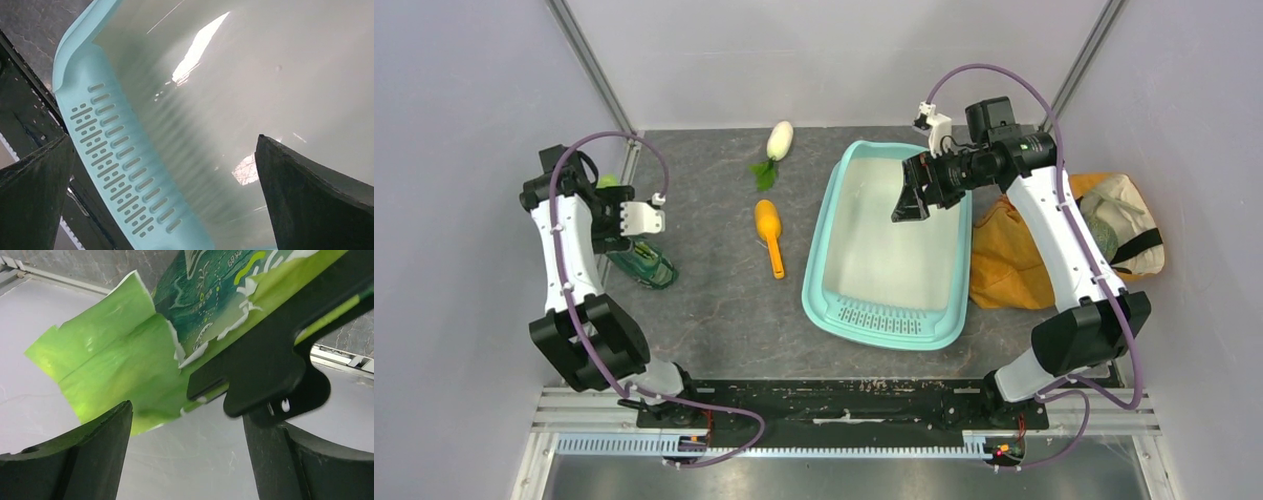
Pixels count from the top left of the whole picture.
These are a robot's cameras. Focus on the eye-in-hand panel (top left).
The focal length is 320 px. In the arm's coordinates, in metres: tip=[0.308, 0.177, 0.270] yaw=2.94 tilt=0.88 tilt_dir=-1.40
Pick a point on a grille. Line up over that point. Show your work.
Grille: at (125, 157)
Spot straight below the gripper: (253, 102)
Error right in the picture ~ -0.120 m
Error up in the picture ~ -0.054 m
Picture right, in the arm's axes = (cos(yaw), sin(yaw)) = (cos(2.94), sin(2.94)) = (-0.980, 0.200)
Picture up, in the arm's axes = (-sin(yaw), cos(yaw)) = (-0.200, -0.980)
Move = error right * picture right + error up * picture up = -0.120 * (-0.980, 0.200) + (-0.054) * (-0.200, -0.980) = (0.128, 0.029) m
Target = tip + move = (0.308, 0.177) + (0.128, 0.029) = (0.436, 0.206) m
Distance to move = sqrt(0.128**2 + 0.029**2) = 0.131 m
Lined up before the move (within 0.02 m)? 0.131 >= 0.02, so no
